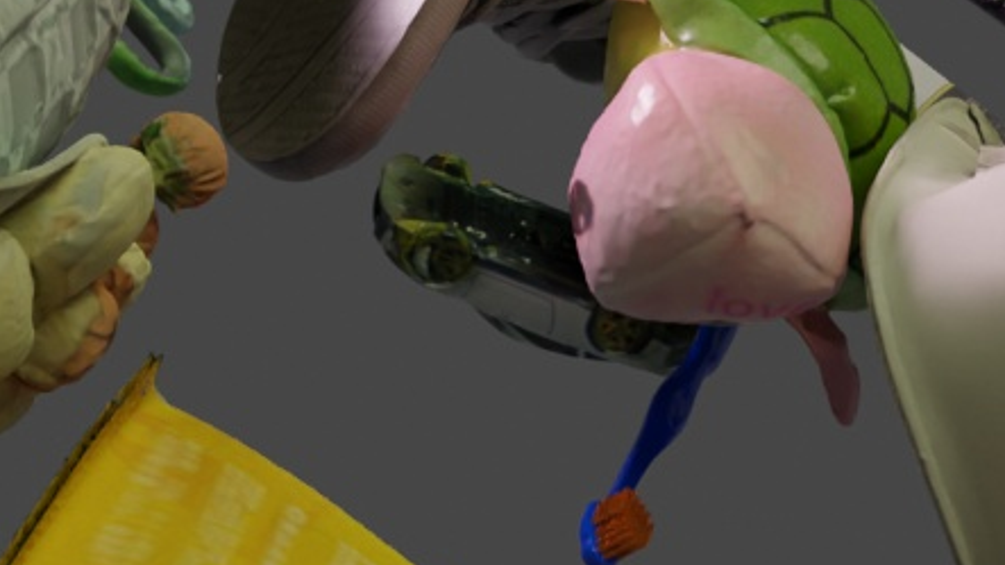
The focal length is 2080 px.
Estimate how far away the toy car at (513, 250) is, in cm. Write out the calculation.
Endpoints: (375, 189), (690, 345)
Physical span ≈ 10.4 cm
Apparent span = √((690 - 375)² + (345 - 189)²) = 352 px
Depth = focal length × physical span / apparent span = 2080 × 10.4 / 352 = 61.5 cm
